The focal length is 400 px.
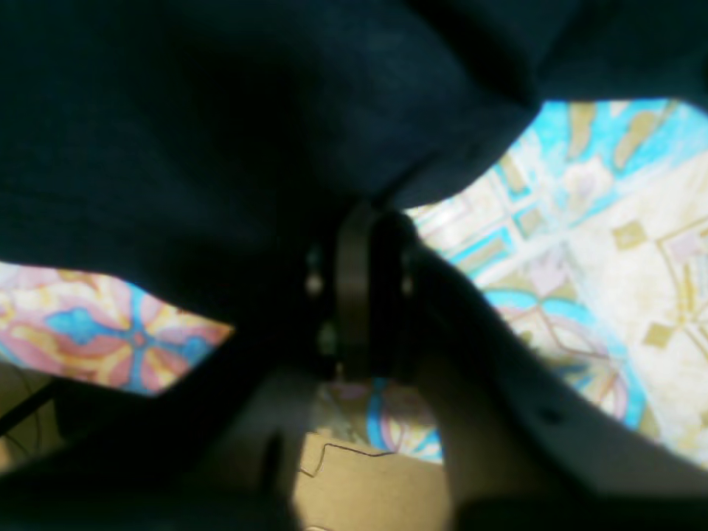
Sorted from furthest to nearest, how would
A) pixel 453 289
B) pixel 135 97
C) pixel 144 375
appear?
pixel 144 375
pixel 135 97
pixel 453 289

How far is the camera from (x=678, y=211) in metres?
0.105

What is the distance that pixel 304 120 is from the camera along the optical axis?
4.14 inches

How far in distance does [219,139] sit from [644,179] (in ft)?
0.374

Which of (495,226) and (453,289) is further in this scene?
(495,226)

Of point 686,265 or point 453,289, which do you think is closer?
point 453,289

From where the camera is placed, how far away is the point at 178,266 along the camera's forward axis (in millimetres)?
122

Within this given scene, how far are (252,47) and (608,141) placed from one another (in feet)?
0.307

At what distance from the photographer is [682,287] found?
112 millimetres

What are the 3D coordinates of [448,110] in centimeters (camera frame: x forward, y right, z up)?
(10.0, 2.4, 3.9)

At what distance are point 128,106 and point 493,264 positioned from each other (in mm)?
108

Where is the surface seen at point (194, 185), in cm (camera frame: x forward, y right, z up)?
(11.4, -4.4, 2.2)

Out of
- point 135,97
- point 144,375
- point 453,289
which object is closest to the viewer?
point 453,289

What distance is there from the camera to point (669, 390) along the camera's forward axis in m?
0.123

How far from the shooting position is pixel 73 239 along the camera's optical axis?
0.120 meters

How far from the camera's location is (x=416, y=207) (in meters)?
0.115

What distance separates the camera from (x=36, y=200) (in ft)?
0.380

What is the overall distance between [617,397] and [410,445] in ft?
0.231

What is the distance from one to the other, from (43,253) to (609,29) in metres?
0.164

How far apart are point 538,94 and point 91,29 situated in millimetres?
112

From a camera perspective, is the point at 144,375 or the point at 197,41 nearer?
the point at 197,41

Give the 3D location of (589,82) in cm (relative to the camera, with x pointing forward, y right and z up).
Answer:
(9.9, 5.9, 4.6)

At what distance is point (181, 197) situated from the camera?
0.377 feet
